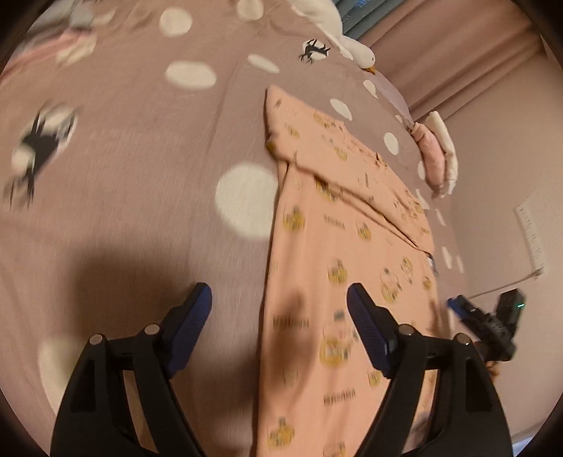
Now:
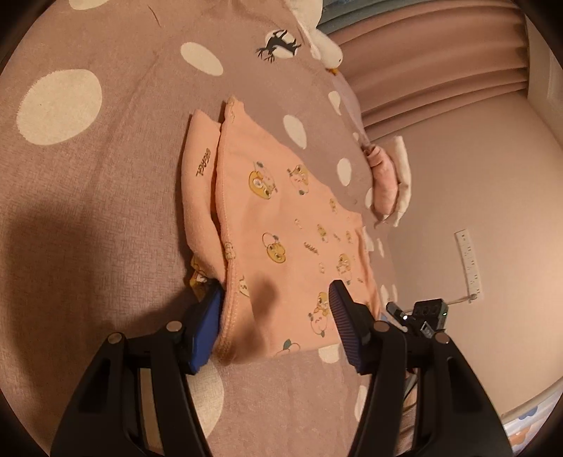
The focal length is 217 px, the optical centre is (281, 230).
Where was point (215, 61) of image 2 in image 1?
[273, 64]
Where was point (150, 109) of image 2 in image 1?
[242, 86]
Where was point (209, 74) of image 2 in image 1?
[271, 72]
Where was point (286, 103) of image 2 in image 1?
[330, 91]
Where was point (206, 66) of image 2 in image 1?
[267, 67]
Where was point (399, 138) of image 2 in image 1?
[436, 113]
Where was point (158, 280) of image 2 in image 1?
[256, 148]
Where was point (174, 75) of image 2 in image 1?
[249, 72]
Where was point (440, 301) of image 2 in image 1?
moved
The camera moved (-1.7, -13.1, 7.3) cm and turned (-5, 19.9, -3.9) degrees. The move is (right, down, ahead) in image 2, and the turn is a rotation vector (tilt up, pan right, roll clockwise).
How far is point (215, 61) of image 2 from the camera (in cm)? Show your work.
In image 1: (273, 64)
Lens distortion: too large to triangulate
Estimated depth ≈ 20.5 cm
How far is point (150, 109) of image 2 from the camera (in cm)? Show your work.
In image 1: (242, 86)
Lens distortion: too large to triangulate
Estimated depth ≈ 12.5 cm
